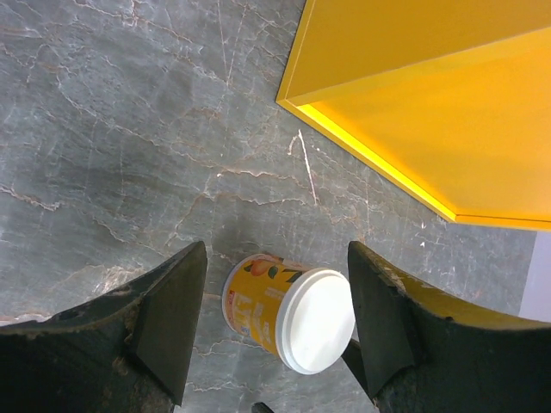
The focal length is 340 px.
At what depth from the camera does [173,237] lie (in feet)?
0.724

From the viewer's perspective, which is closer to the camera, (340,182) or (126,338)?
(126,338)

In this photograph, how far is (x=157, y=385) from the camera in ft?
0.297

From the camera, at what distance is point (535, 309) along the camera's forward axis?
29.83 inches

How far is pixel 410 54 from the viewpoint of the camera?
0.182 m

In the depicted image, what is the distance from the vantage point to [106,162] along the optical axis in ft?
0.629

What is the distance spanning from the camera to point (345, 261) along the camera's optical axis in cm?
33.6

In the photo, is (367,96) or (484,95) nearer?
(484,95)

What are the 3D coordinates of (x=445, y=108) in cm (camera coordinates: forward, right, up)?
(22.3, 11.0, 6.5)

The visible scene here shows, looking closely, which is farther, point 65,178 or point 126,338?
point 65,178

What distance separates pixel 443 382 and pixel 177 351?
0.080m

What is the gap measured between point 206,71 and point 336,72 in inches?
3.47

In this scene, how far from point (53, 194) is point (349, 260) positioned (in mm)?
156

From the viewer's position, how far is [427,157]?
1.011ft

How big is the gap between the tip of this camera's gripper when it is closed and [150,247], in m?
0.101

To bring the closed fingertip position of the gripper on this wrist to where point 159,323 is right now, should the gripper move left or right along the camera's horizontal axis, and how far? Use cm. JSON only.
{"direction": "left", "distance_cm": 3.1}

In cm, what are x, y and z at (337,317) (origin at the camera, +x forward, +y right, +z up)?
(21.6, 3.6, -7.1)

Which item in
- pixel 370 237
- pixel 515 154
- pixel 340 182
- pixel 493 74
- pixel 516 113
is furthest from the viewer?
pixel 370 237

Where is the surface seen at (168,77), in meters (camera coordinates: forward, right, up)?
(0.212, -0.071, 0.082)

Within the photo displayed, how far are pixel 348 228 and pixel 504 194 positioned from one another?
6.60 inches

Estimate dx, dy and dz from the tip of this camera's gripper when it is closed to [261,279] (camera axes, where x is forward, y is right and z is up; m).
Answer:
(0.074, -0.011, -0.029)

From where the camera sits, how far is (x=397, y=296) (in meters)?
0.086

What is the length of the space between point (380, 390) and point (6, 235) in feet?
0.600

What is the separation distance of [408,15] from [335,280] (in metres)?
0.163

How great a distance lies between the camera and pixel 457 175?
0.332 metres

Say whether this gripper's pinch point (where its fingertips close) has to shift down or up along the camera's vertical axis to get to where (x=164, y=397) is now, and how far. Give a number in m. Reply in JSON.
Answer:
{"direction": "down", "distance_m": 0.036}

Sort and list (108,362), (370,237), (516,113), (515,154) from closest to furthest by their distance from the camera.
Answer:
1. (108,362)
2. (516,113)
3. (515,154)
4. (370,237)
